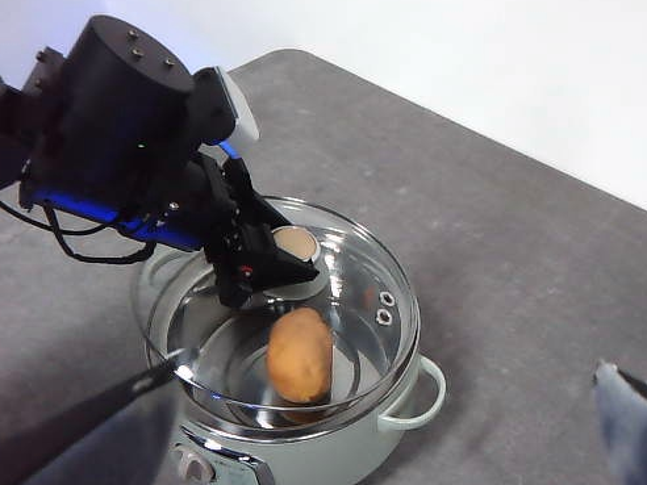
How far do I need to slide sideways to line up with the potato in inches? 3.1in to the left.
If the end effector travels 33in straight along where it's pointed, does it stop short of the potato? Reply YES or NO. NO.
